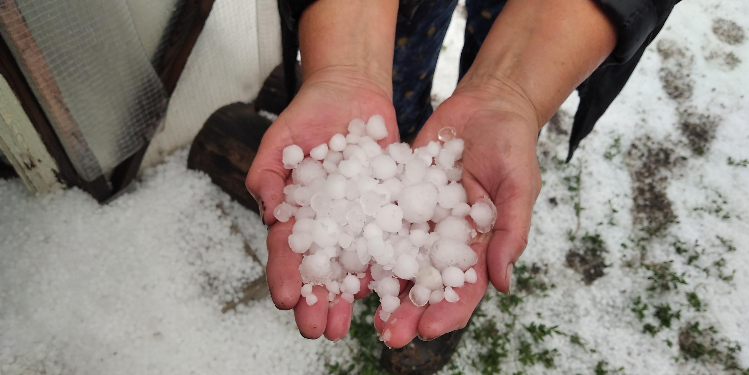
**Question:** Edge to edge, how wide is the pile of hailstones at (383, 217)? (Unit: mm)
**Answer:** 116 mm

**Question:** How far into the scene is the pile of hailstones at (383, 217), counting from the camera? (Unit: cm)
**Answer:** 37.5 cm

